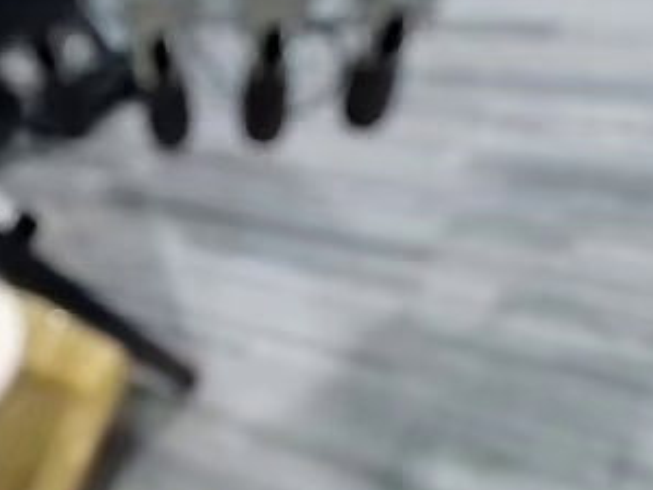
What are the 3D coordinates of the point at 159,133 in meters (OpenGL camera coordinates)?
(-0.047, 0.032, -0.191)

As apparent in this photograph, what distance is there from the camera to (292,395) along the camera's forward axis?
0.719 m

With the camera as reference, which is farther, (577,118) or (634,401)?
(577,118)

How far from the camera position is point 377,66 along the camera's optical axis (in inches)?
6.60

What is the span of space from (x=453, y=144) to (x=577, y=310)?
23.2cm

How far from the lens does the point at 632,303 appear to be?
683mm

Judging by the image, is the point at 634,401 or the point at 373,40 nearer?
the point at 373,40

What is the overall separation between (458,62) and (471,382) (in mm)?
394

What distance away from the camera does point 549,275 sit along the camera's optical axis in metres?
0.713

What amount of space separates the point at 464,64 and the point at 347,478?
0.501 metres

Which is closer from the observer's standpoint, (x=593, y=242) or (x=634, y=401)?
(x=634, y=401)

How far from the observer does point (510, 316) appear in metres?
0.702

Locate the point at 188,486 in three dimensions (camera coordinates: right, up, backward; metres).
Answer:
(-0.144, -0.252, -0.699)

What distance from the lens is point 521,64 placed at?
0.837 metres

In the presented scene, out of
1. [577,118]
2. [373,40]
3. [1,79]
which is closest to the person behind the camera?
[1,79]

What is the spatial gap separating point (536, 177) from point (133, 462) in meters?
0.530

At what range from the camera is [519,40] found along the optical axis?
853 millimetres

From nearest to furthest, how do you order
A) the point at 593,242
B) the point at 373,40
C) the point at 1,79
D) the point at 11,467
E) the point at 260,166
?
the point at 1,79
the point at 373,40
the point at 11,467
the point at 593,242
the point at 260,166

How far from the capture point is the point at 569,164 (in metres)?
0.765

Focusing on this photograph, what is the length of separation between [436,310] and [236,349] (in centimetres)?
22.0

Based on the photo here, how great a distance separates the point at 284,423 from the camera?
706 mm

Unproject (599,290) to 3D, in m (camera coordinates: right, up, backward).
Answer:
(0.254, -0.044, -0.695)

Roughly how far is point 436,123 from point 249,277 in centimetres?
28.3
